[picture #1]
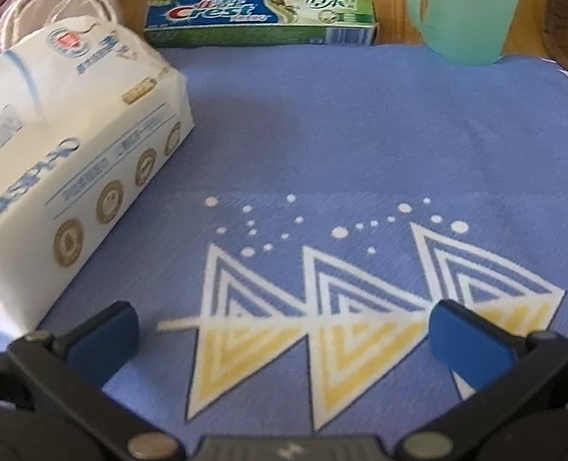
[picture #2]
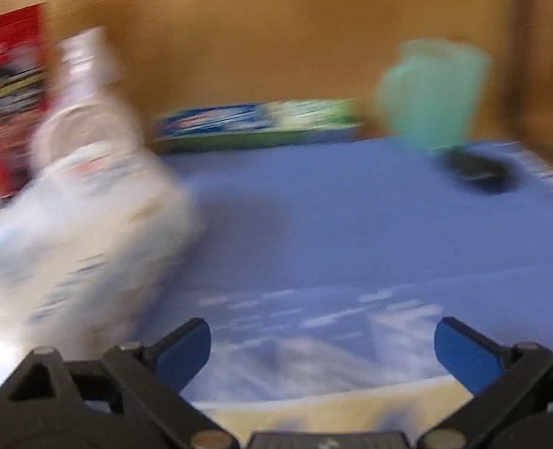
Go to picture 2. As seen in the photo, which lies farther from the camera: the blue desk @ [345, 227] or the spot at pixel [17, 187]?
The spot at pixel [17, 187].

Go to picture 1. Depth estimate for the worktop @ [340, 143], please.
Maybe 9.4 in.

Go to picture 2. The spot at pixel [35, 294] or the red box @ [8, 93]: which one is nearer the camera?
Closer: the spot at pixel [35, 294]

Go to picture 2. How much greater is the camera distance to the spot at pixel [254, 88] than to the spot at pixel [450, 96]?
The spot at pixel [254, 88] is 4.2 in farther back.

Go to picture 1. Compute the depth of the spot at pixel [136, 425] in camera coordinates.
The camera is 2.6 in from the spot at pixel [136, 425].

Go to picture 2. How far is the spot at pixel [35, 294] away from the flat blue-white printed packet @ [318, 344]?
Estimated: 5.0 in.

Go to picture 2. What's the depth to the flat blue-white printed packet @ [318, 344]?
Roughly 6.8 in from the viewpoint.

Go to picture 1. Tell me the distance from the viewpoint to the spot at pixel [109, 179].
It's roughly 6.8 in from the lens.

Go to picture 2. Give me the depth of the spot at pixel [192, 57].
16.7 in or so.

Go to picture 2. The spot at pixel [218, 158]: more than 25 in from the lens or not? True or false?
false

